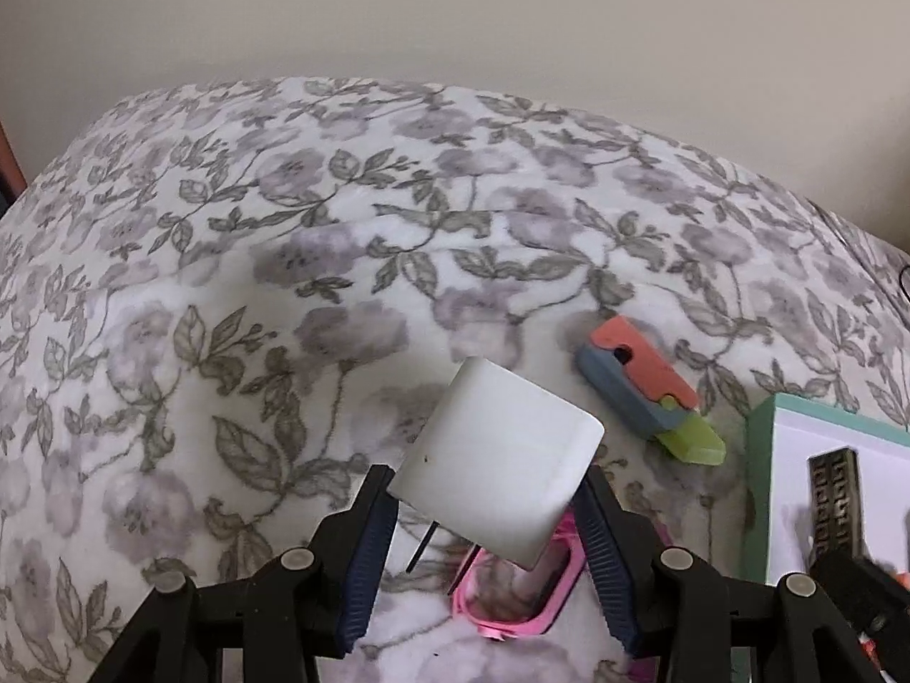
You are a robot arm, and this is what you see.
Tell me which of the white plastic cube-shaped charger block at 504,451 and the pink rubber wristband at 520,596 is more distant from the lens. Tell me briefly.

The pink rubber wristband is deeper.

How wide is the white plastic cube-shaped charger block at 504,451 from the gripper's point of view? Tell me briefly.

Something like 4.1 cm.

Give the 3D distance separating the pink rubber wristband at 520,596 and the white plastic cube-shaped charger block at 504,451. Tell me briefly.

Roughly 12.1 cm.

